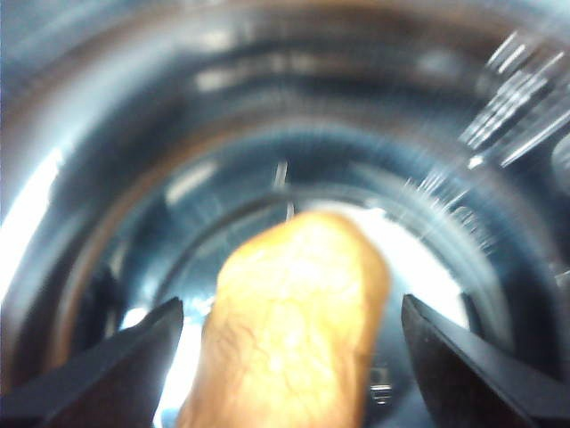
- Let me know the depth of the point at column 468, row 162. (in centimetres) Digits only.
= 14.3
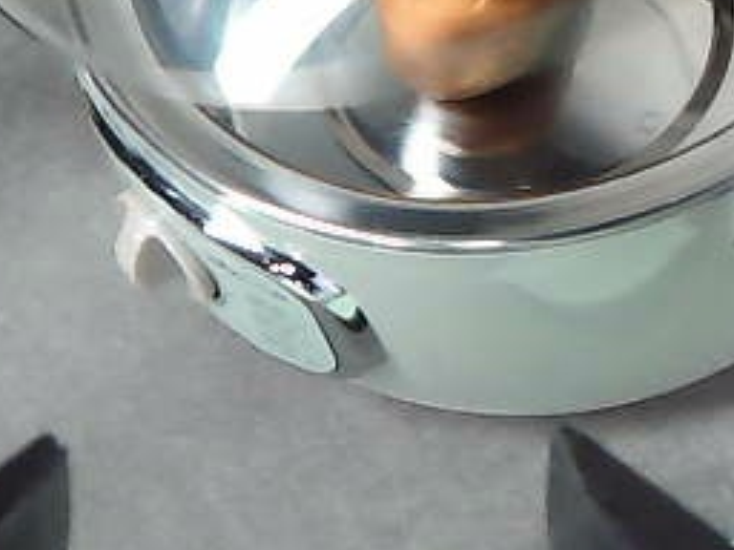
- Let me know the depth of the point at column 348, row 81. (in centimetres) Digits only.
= 42.3
